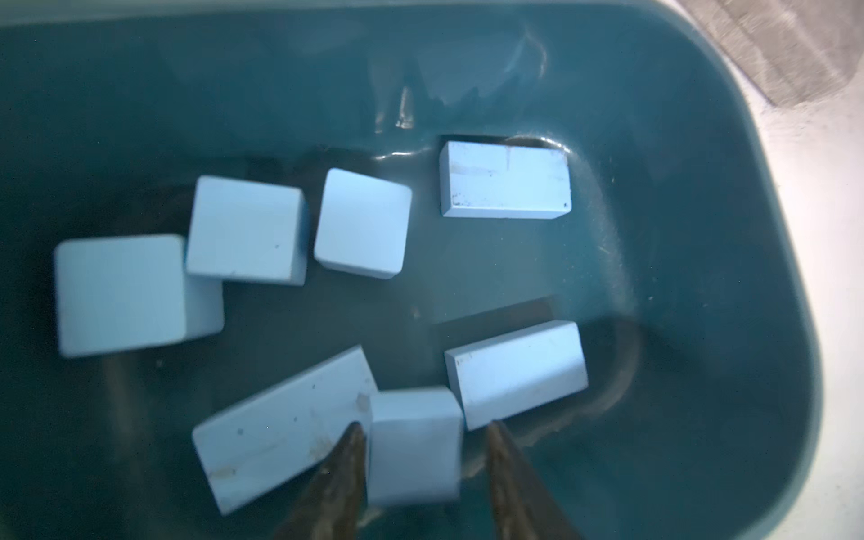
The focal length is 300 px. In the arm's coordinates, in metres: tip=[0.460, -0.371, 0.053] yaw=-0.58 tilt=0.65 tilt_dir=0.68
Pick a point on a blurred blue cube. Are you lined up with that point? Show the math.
Blurred blue cube: pixel (413, 444)
Where the gripper would land if lowered vertically: (426, 435)
Gap right in the picture ~ -0.004 m
Gap up in the picture ~ -0.003 m
Picture right, in the arm's axes = (cos(yaw), sin(yaw)) = (cos(-0.58), sin(-0.58)) = (0.836, -0.548)
Picture up, in the arm's axes = (-sin(yaw), cos(yaw)) = (0.548, 0.836)
Move = gap right * picture right + gap up * picture up = -0.004 * (0.836, -0.548) + (-0.003) * (0.548, 0.836) = (-0.005, 0.000) m
Goal = tip + move = (0.460, -0.371) + (-0.005, 0.000) = (0.455, -0.371) m
Distance to move = sqrt((-0.005)**2 + 0.000**2) = 0.005 m
Lined up (within 0.02 m)? 0.005 < 0.02, so yes
